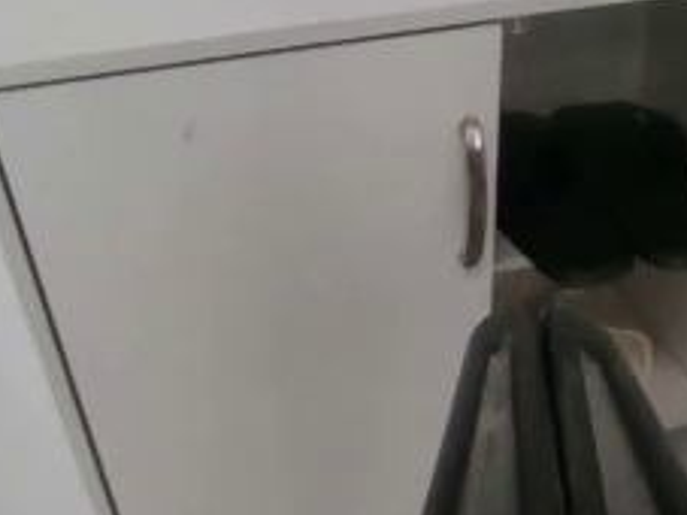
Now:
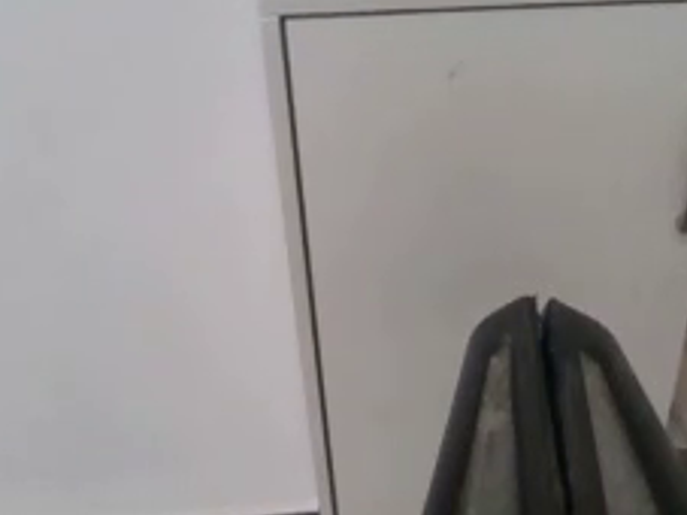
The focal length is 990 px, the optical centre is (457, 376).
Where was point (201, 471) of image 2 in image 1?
out of view
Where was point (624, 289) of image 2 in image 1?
[417, 328]
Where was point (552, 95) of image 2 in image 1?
[302, 142]
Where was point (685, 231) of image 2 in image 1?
[469, 265]
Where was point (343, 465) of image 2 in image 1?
out of view
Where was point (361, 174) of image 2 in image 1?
[103, 250]
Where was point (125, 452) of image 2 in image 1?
out of view
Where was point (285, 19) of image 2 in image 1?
out of view
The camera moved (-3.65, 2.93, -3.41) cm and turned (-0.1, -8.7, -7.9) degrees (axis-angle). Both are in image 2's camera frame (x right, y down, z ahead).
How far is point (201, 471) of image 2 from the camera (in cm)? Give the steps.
In image 1: out of view, so can't triangulate
Depth by eye ≈ 106.6 cm
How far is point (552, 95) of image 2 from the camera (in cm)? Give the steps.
In image 1: (302, 142)
Lens distortion: small
Without the rotation = (302, 142) rotated by (0.1, 8.7, 7.9) degrees = (486, 134)
Shift in x = 486 − 552 = -66 px
Pixels from centre = 486 − 457 = 29 px
Depth = (focal length × move right − pixels from centre × move ahead) / shift = (990 × (-3.65) − 29 × (-3.41)) / (-66) = (-3613.5 − (-98.89)) / (-66) = -3514.61 / (-66) = 53.3 cm
